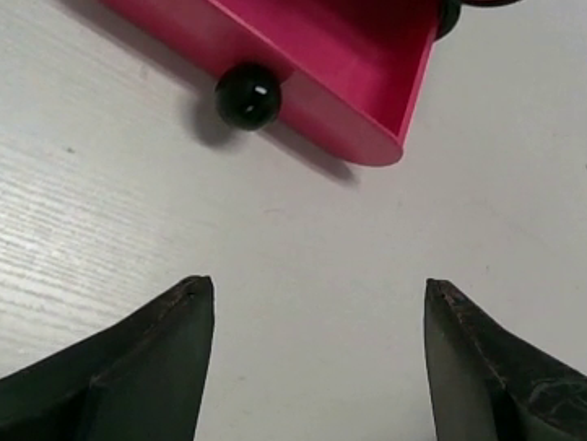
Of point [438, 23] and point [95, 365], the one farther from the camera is point [438, 23].
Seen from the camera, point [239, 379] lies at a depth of 0.294 m.
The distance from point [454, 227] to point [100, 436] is 0.353 m.
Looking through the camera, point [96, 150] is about 0.273 m away.
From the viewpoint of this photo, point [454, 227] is 0.410 m away.
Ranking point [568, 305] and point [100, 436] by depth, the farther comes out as point [568, 305].
